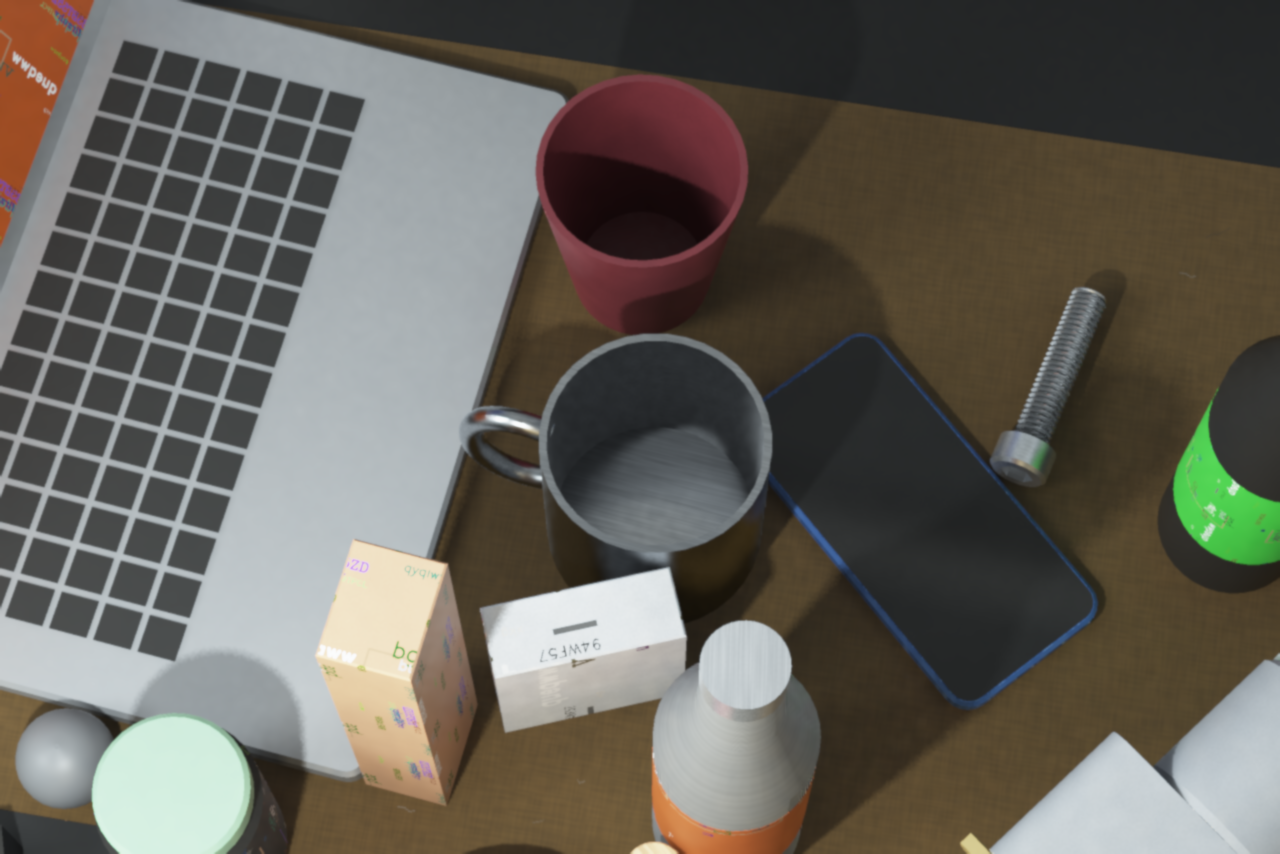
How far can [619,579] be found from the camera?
1104mm

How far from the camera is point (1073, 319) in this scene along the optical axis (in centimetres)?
121.1

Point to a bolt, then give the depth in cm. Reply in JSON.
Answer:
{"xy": [1049, 394], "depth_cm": 119.9}

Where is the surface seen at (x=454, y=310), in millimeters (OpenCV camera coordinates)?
(-79, -50, 1221)

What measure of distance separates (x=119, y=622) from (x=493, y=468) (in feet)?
0.541

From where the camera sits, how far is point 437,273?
122.7 centimetres

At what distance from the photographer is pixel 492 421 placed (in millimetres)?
1125

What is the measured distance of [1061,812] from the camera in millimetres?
1002

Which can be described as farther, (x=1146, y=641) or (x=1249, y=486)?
(x=1146, y=641)

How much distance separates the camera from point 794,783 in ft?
3.330

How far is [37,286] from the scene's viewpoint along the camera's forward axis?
4.016 ft

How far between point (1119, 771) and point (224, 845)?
325 mm

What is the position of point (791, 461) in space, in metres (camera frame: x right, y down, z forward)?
(0.063, 0.014, 1.201)

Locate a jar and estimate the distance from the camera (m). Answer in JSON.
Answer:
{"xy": [184, 792], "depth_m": 1.056}

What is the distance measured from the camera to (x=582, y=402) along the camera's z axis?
45.31 inches

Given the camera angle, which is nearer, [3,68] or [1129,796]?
[1129,796]

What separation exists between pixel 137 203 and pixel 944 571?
0.380 m

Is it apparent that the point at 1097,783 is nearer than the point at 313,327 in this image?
Yes

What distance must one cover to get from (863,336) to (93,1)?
36.9 centimetres
